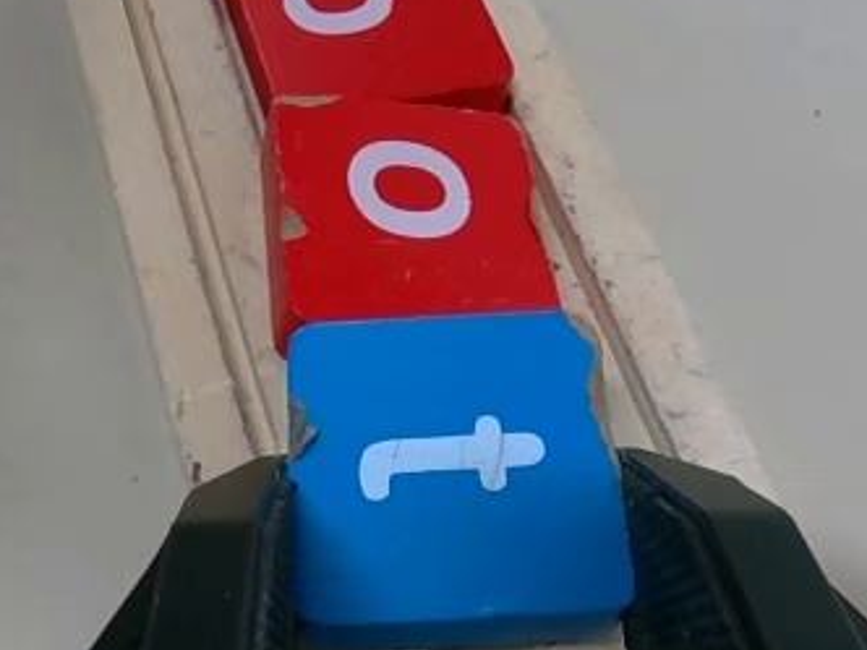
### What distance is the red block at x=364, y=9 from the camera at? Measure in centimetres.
12.5 centimetres

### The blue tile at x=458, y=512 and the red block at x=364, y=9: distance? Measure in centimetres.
6.8 centimetres

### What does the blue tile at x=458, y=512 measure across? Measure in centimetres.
2.8 centimetres

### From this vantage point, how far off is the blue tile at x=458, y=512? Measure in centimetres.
8.8 centimetres

